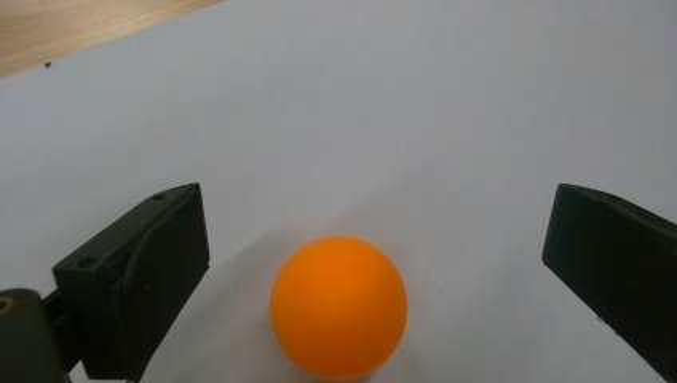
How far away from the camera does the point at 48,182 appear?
13.0 cm

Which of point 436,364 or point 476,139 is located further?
point 476,139

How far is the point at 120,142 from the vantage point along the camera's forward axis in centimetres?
14.2

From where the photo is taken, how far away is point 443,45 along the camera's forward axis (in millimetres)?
201

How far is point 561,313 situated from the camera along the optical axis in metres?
0.13

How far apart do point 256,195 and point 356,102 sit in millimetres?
69

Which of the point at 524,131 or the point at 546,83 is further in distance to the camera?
the point at 546,83

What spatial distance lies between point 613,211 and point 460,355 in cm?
7.3

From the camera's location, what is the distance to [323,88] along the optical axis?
0.564ft

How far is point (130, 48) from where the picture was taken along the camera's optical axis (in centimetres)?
16.6

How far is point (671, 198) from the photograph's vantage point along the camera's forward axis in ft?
0.56

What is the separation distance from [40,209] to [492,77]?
21.8 centimetres

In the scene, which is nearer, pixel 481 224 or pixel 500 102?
pixel 481 224

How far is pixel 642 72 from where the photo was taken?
0.702 feet

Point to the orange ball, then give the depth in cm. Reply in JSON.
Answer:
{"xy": [339, 307], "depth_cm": 9.0}

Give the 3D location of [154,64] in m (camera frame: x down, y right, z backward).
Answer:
(-0.061, -0.088, -0.164)

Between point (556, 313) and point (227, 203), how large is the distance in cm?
13.5

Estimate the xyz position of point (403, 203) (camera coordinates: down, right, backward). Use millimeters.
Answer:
(5, 27, -148)

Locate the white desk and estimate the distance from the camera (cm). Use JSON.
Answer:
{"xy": [414, 102], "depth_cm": 17.6}
